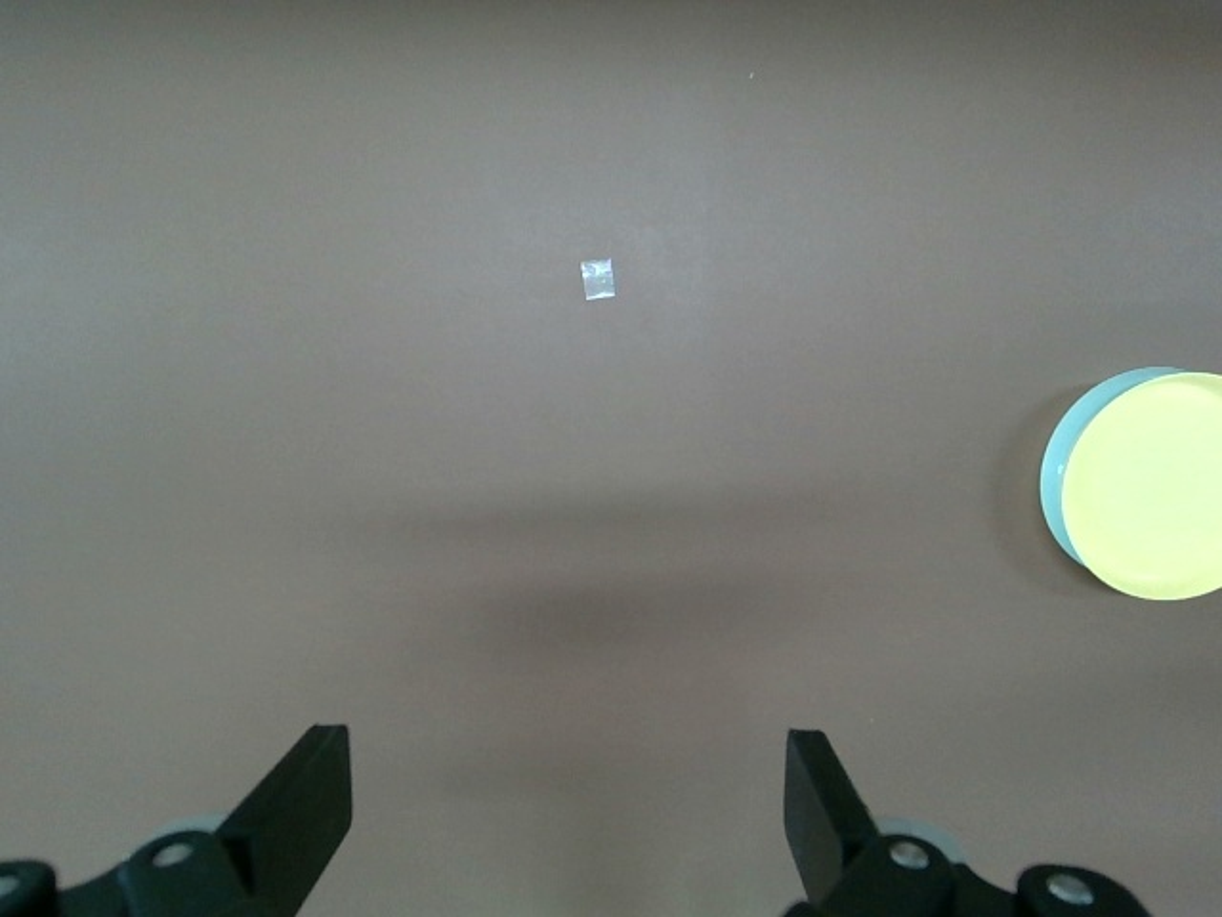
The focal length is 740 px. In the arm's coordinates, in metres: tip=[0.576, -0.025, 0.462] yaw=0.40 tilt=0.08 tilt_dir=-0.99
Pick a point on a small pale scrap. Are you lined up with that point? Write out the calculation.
Small pale scrap: pixel (596, 272)
Where the gripper would land: (596, 461)
Gap right in the image ≈ 0.004 m
Gap up in the image ≈ 0.140 m
Image right, in the arm's axes = (cos(yaw), sin(yaw)) = (cos(0.40), sin(0.40)) = (0.921, 0.389)
Image up, in the arm's axes = (-sin(yaw), cos(yaw)) = (-0.389, 0.921)
Move = gap right · image right + gap up · image up = 0.004 · (0.921, 0.389) + 0.140 · (-0.389, 0.921) = (-0.051, 0.130) m
Goal = tip + move = (0.576, -0.025) + (-0.051, 0.130) = (0.525, 0.105) m
Length of the move = √((-0.051)² + 0.130²) = 0.140 m
Lined up (within 0.02 m)? 0.140 ≥ 0.02, so no
